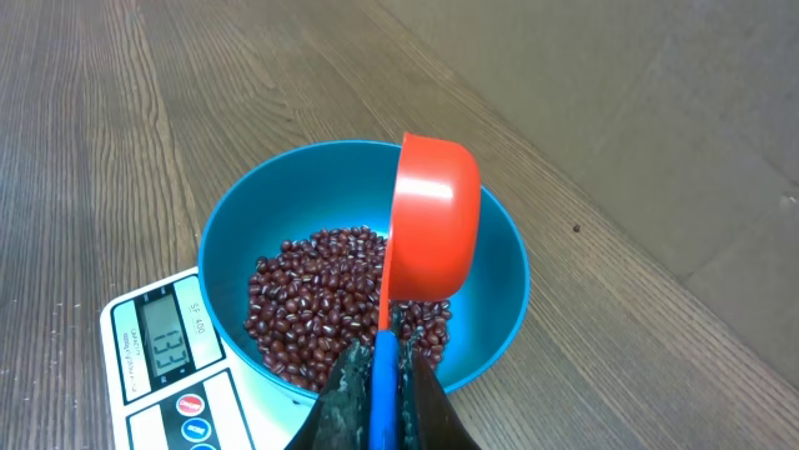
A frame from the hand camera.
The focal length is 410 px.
Estimate the straight-line distance from the gripper tips to the scale @ (192, 399). Report lengths in cm. About 18.5 cm
Which one's closer to the fingers, the blue bowl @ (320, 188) or the scoop? The scoop
